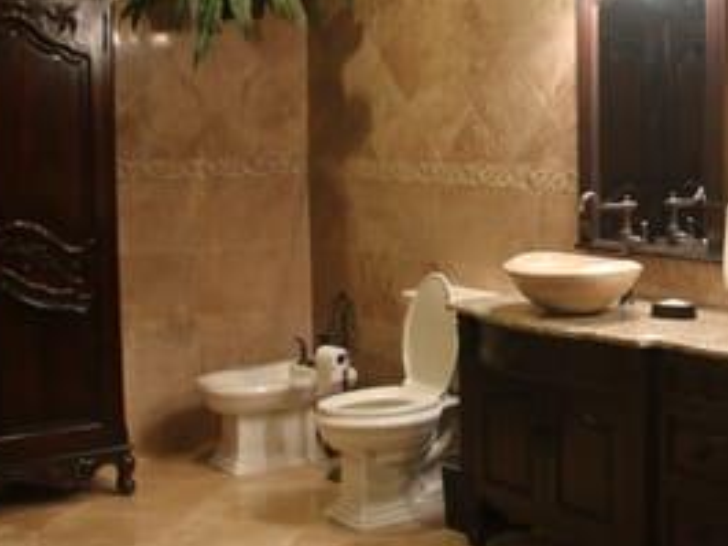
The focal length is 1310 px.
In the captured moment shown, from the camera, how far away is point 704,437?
3380 mm

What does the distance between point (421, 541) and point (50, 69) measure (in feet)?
6.87

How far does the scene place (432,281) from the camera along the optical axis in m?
4.87

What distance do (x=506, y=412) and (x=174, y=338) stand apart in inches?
82.1

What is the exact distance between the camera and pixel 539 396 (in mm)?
3918

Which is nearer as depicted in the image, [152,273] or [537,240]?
[537,240]

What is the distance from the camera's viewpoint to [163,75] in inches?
220

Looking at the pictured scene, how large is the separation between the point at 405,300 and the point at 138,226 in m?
1.19

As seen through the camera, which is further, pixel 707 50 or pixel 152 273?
pixel 152 273

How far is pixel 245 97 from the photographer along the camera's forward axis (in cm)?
580

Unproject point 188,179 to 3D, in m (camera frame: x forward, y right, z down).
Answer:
(5.70, -0.74, -0.40)

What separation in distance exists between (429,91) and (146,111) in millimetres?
1232

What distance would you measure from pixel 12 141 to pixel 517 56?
1.79 meters

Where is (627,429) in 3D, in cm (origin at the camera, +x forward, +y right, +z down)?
(359, 73, 44)

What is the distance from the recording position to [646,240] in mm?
4178

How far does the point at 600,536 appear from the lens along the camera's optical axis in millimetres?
3739

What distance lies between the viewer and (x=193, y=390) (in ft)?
19.0

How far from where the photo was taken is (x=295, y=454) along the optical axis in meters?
5.43

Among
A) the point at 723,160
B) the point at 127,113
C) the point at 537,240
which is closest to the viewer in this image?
the point at 723,160

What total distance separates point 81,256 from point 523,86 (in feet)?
5.59

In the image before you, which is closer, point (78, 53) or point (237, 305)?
point (78, 53)

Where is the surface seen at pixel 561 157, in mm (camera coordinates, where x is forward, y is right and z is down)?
(4512, 686, -401)

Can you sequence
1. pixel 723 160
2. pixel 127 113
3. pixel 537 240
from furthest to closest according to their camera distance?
pixel 127 113, pixel 537 240, pixel 723 160
